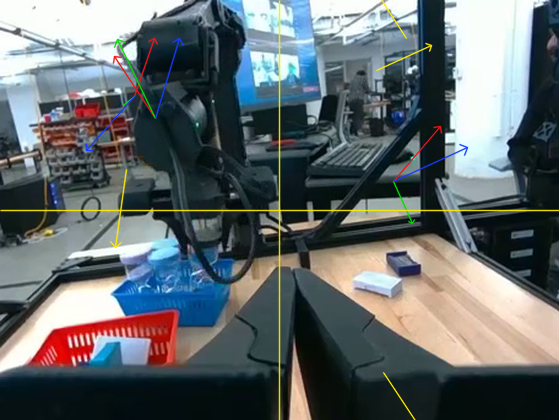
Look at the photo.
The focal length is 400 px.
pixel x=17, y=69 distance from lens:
402.4 centimetres
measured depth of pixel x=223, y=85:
64.7 centimetres
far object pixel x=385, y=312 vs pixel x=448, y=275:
pixel x=448, y=275
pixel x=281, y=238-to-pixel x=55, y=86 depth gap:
342.8 centimetres
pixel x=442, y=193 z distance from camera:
73.9 centimetres
